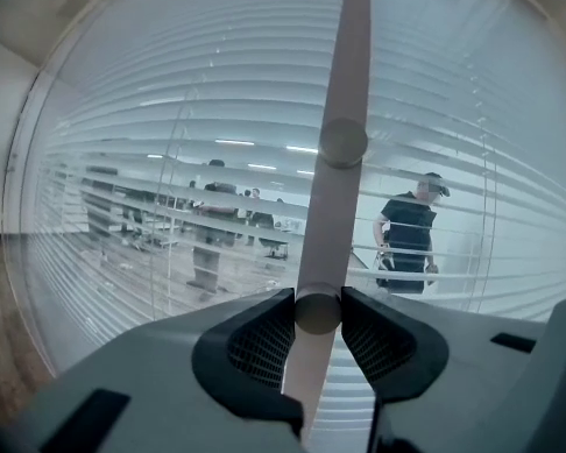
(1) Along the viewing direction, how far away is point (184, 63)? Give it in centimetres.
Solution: I'd say 15.8 cm.
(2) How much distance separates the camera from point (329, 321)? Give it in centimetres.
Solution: 9.9 cm from the camera.
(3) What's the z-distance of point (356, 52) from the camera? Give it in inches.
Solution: Roughly 3.5 in.
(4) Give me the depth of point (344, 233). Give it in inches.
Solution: 4.1 in from the camera.
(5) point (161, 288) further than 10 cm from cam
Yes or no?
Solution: Yes
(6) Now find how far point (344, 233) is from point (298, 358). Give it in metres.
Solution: Close to 0.095 m.
